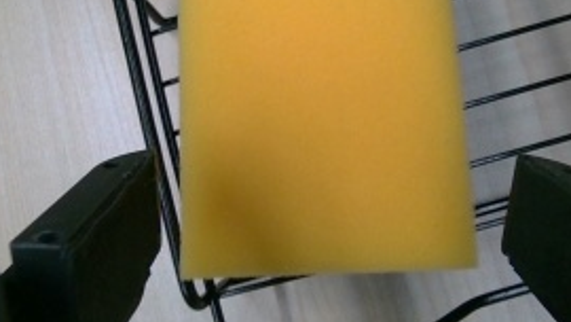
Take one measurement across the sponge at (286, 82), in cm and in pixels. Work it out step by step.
True span ≈ 6.7 cm
Edge pixels: (183, 83), (460, 81)
Apparent span = √((460 − 183)² + (83 − 81)²) = 277 px
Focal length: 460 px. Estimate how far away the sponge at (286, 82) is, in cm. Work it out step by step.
Distance = focal length × true span ÷ apparent span = 460 × 6.7 ÷ 277 = 11.1 cm
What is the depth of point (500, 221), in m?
0.165
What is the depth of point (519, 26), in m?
0.172
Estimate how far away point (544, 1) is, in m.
0.172
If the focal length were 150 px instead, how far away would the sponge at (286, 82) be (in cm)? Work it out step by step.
Distance = focal length × true span ÷ apparent span = 150 × 6.7 ÷ 277 = 3.6 cm
